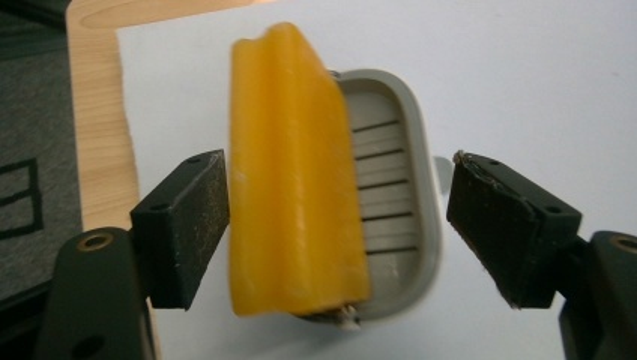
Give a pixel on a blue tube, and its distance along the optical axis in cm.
I can't spot any blue tube.
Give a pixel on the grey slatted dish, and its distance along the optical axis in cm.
[391, 150], 17.3cm
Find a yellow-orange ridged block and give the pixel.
[293, 186]
